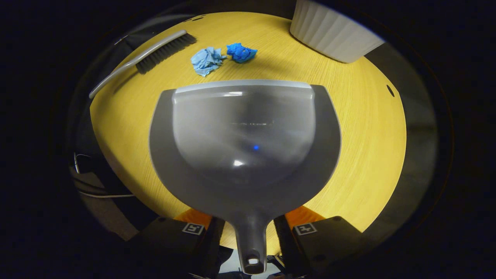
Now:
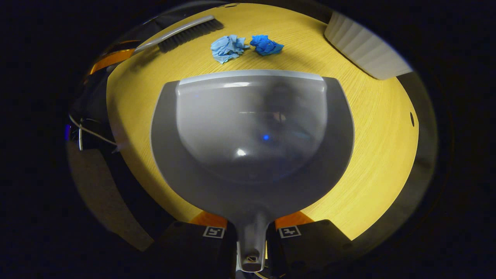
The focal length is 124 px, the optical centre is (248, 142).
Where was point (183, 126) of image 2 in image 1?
[181, 141]
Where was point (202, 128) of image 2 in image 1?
[201, 138]
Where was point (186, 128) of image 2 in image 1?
[185, 142]
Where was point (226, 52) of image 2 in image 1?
[207, 65]
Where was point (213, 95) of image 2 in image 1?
[204, 106]
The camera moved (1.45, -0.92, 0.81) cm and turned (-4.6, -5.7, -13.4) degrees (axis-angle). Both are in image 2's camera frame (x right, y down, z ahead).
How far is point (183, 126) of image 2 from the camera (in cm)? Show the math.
Same point in image 1: (181, 141)
Lens distortion: too large to triangulate
Depth ≈ 13.7 cm
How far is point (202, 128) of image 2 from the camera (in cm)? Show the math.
Same point in image 1: (201, 138)
Lens distortion: small
With the camera's turn undone = (201, 138) rotated by (4.6, 5.7, 13.4) degrees = (217, 119)
Parallax in x = 217 - 202 = 15 px
Pixels from centre = 217 - 248 = -31 px
Depth = (focal length · move right - pixels from centre · move ahead) / parallax = (124 · 1.45 - (-31) · 0.81) / 15 = (179.8 - (-25.11)) / 15 = 204.91 / 15 = 13.7 cm
